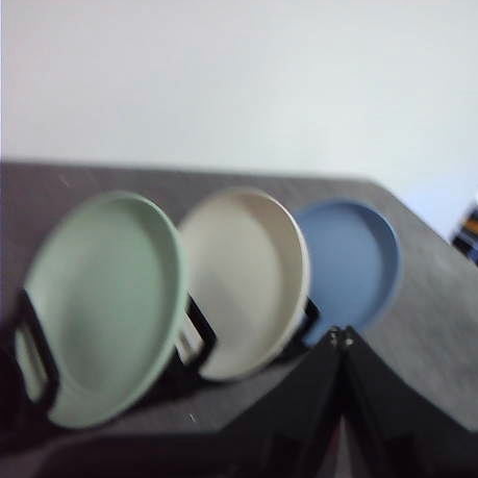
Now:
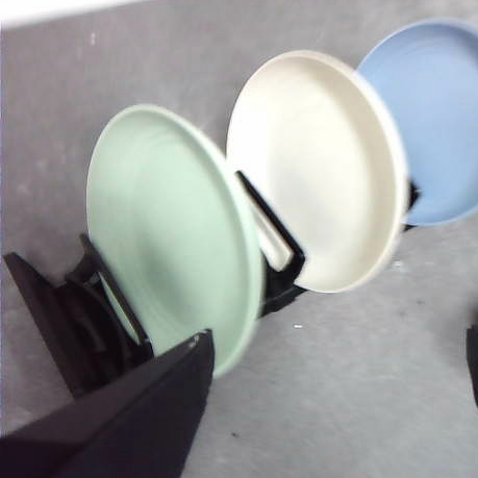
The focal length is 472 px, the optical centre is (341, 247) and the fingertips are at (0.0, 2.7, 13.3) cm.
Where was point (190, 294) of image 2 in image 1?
[100, 360]
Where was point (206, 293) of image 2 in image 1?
[116, 359]
